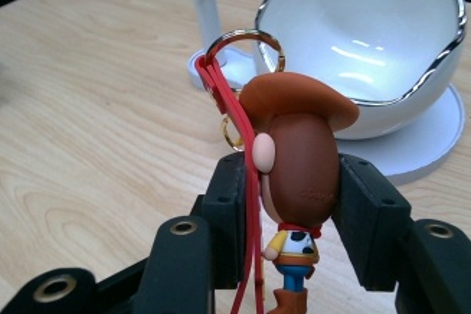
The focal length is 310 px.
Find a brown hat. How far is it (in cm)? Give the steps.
Location: (280, 92)
Edges: (241, 102), (349, 100)
Size in the image = sqrt((349 - 241)**2 + (102 - 100)**2) = 108 px
True size ~ 3.3 cm
Depth = focal length * true size / size in the image = 310 * 3.3 / 108 = 9.5 cm
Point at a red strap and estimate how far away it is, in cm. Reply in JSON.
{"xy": [244, 127], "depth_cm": 9.7}
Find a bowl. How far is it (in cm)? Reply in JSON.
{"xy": [375, 43], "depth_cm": 25.8}
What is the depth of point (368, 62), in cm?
25.9
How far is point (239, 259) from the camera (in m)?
0.078
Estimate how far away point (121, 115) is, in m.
0.293
